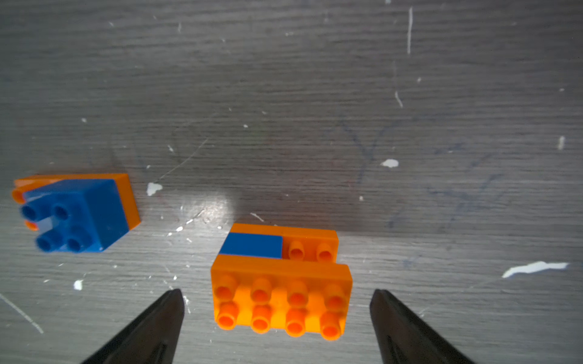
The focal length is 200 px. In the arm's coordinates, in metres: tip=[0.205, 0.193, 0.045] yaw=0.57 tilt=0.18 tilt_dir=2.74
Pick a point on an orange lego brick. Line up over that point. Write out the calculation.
Orange lego brick: at (308, 244)
Where the gripper would land: (285, 299)
Offset right in the picture ~ 0.011 m
Offset up in the picture ~ 0.015 m
Picture right, in the arm's axes = (cos(yaw), sin(yaw)) = (cos(0.57), sin(0.57)) = (0.842, 0.540)
Picture up, in the arm's axes = (-sin(yaw), cos(yaw)) = (-0.540, 0.842)
Move = offset right * picture right + offset up * picture up = 0.011 * (0.842, 0.540) + 0.015 * (-0.540, 0.842) = (0.001, 0.019) m
Goal = tip + move = (0.205, 0.193) + (0.001, 0.019) = (0.206, 0.212) m
Length of the move = sqrt(0.001**2 + 0.019**2) = 0.019 m
Already lined up (within 0.02 m)? 0.019 < 0.02, so yes
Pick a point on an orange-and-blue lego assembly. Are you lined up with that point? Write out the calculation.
Orange-and-blue lego assembly: at (290, 292)
Where the gripper would land: (285, 299)
Offset right in the picture ~ 0.003 m
Offset up in the picture ~ 0.012 m
Picture right, in the arm's axes = (cos(yaw), sin(yaw)) = (cos(0.57), sin(0.57)) = (0.842, 0.540)
Picture up, in the arm's axes = (-sin(yaw), cos(yaw)) = (-0.540, 0.842)
Move = offset right * picture right + offset up * picture up = 0.003 * (0.842, 0.540) + 0.012 * (-0.540, 0.842) = (-0.004, 0.012) m
Goal = tip + move = (0.205, 0.193) + (-0.004, 0.012) = (0.201, 0.205) m
Length of the move = sqrt((-0.004)**2 + 0.012**2) = 0.013 m
Lined up (within 0.02 m)? 0.013 < 0.02, so yes
